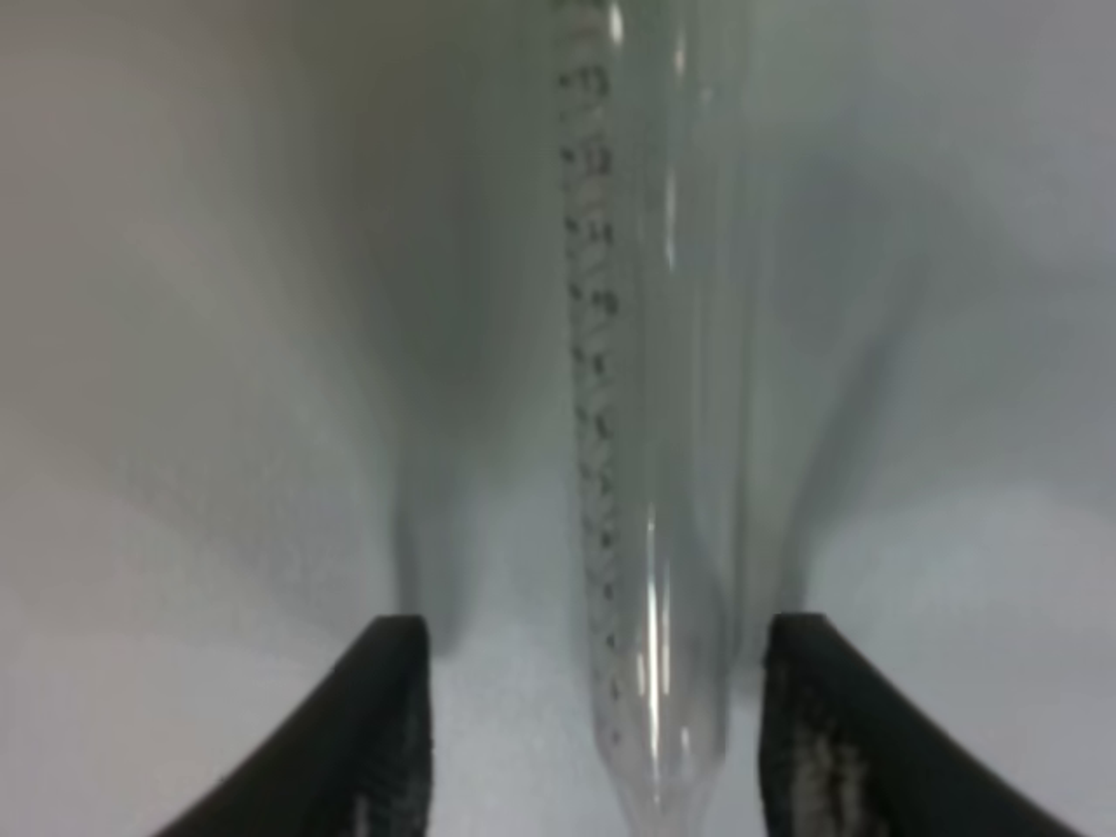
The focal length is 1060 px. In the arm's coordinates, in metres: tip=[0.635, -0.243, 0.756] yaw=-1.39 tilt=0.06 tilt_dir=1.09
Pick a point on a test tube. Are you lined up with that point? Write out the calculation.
Test tube: pixel (649, 435)
Going straight down, the gripper lands at: (584, 642)
Offset right in the picture ≈ 0.006 m
Offset up in the picture ≈ 0.027 m
Picture right, in the arm's axes = (cos(yaw), sin(yaw)) = (cos(-1.39), sin(-1.39)) = (0.180, -0.984)
Picture up, in the arm's axes = (-sin(yaw), cos(yaw)) = (0.984, 0.180)
Move = offset right × picture right + offset up × picture up = 0.006 × (0.180, -0.984) + 0.027 × (0.984, 0.180) = (0.028, -0.001) m
Goal = tip + move = (0.635, -0.243) + (0.028, -0.001) = (0.663, -0.244) m
Distance to move = √(0.028² + (-0.001)²) = 0.028 m
Lined up (within 0.02 m)? 0.028 ≥ 0.02, so no
